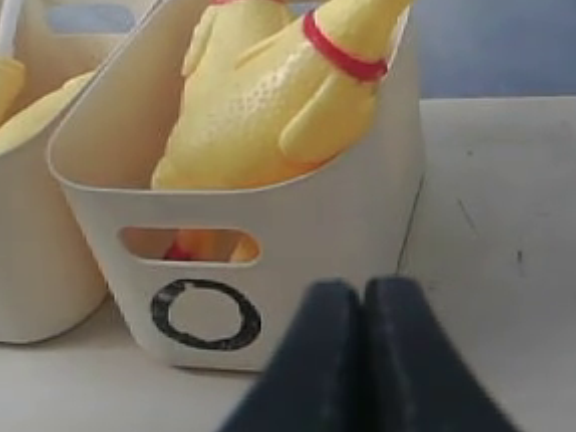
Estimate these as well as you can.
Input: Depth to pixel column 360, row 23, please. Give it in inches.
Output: ~18.3 inches
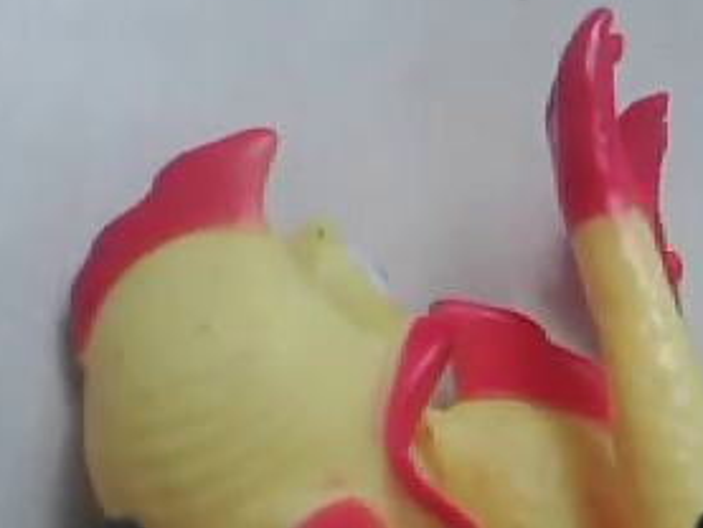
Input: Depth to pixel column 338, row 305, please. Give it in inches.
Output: ~7.1 inches
